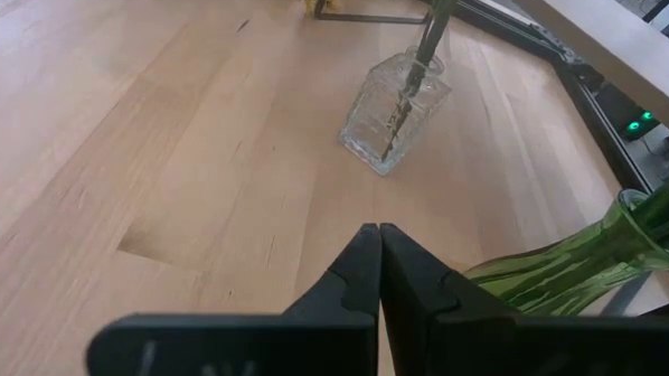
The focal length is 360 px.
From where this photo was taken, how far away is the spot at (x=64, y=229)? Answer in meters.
approx. 0.180 meters
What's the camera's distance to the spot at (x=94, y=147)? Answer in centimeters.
approx. 21.3 centimeters
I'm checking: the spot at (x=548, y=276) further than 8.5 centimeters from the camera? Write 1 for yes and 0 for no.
1
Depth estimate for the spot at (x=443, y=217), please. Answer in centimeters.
approx. 28.6 centimeters
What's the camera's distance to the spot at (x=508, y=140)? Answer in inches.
approx. 15.7 inches
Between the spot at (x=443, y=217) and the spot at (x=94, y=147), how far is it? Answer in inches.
approx. 9.6 inches
